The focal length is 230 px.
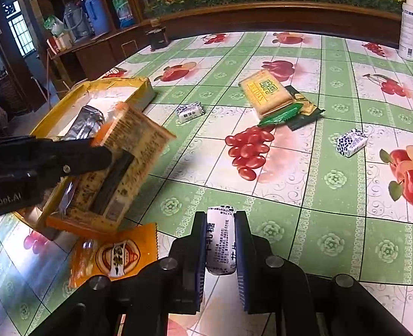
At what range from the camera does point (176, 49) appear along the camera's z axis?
0.557 meters

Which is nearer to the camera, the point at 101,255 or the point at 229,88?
the point at 101,255

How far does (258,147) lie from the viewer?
0.247 m

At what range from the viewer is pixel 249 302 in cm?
6.6

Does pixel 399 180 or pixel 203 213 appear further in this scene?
pixel 399 180

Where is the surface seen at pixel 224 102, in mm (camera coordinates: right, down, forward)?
(26, -93, 322)

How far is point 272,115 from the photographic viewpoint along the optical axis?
0.838 ft

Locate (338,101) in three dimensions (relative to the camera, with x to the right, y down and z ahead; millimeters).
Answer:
(182, -91, 273)

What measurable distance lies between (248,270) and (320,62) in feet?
1.361

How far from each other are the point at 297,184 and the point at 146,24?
1477 millimetres

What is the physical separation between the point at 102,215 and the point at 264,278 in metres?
0.154

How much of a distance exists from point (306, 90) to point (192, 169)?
0.209 metres

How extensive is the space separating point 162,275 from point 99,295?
24mm

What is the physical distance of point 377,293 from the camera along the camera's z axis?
0.118 m

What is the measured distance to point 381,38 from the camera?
79.3cm

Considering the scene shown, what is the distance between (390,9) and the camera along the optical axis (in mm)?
674

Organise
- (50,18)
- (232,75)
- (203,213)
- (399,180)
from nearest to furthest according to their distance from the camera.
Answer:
(203,213)
(399,180)
(232,75)
(50,18)

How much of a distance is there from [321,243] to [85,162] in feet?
0.619

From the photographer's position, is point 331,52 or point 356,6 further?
point 356,6

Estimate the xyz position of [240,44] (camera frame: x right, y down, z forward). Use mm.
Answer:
(78, -291, 487)

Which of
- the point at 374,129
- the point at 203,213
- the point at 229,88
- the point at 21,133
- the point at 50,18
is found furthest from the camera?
the point at 21,133

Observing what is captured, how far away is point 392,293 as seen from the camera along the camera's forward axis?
0.370 feet

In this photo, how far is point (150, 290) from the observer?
67 mm
